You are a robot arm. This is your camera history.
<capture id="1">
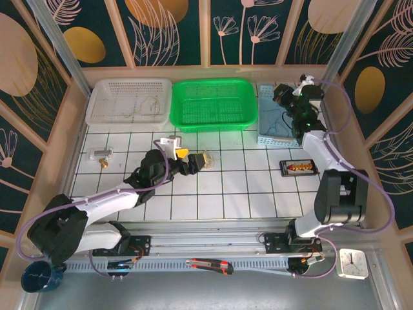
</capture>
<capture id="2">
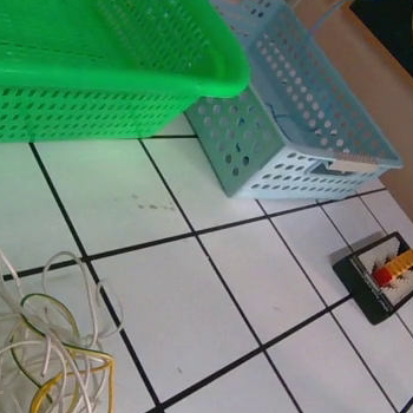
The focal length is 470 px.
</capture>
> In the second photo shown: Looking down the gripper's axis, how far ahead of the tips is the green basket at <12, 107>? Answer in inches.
7.5 inches
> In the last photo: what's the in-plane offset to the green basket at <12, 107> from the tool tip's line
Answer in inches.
left 4.5 inches, then up 0.2 inches
